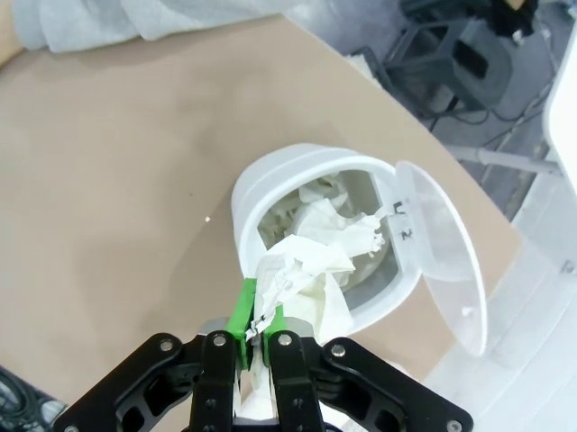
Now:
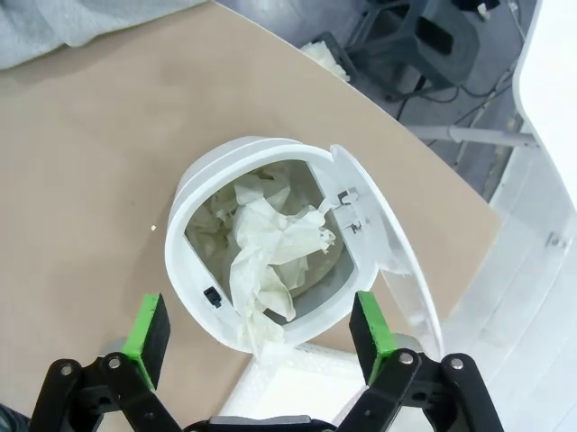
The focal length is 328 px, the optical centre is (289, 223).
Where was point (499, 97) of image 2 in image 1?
[527, 123]
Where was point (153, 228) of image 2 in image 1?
[207, 219]
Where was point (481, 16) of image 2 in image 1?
[516, 42]
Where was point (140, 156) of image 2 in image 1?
[202, 151]
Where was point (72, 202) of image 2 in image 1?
[130, 188]
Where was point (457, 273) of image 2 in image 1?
hidden
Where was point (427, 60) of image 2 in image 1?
[462, 83]
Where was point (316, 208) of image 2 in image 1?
[371, 214]
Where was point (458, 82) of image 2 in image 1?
[489, 105]
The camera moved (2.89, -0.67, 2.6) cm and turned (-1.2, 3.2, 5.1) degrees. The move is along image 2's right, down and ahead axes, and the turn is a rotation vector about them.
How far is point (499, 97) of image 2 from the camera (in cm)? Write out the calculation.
In image 1: (527, 123)
Lens distortion: too large to triangulate
Depth by eye ≈ 148.0 cm
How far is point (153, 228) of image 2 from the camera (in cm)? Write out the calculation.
In image 1: (207, 219)
Lens distortion: too large to triangulate
Depth by eye ≈ 30.2 cm
